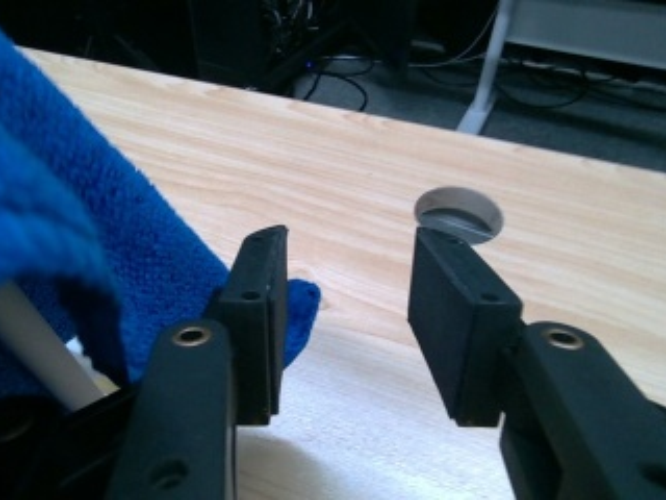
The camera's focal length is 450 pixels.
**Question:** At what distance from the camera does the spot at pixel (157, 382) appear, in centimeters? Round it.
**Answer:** 6 centimeters

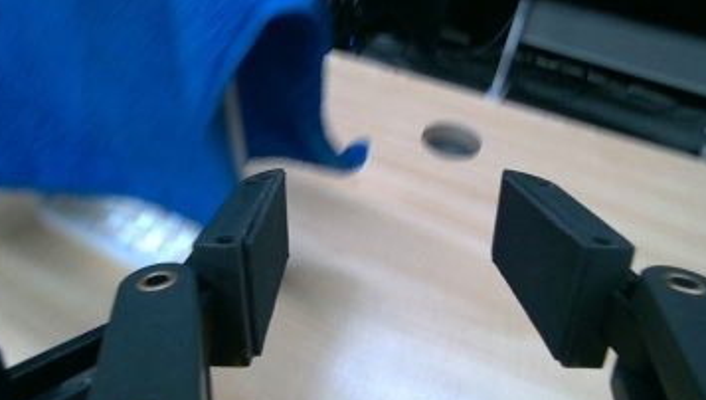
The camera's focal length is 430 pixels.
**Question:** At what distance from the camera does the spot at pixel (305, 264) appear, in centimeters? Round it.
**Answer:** 26 centimeters

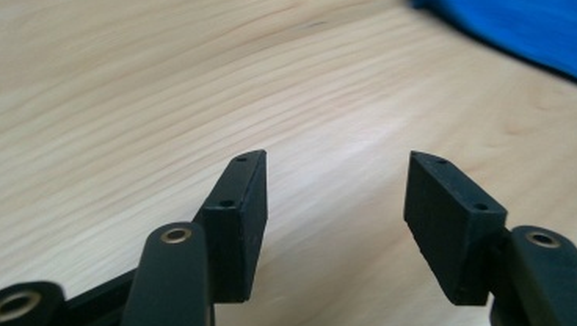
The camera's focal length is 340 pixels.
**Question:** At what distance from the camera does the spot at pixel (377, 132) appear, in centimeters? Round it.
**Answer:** 16 centimeters

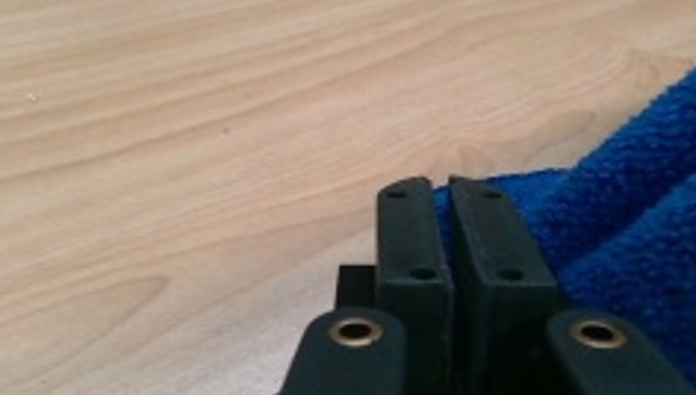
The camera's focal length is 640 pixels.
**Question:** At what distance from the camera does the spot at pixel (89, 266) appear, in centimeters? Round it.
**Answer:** 18 centimeters

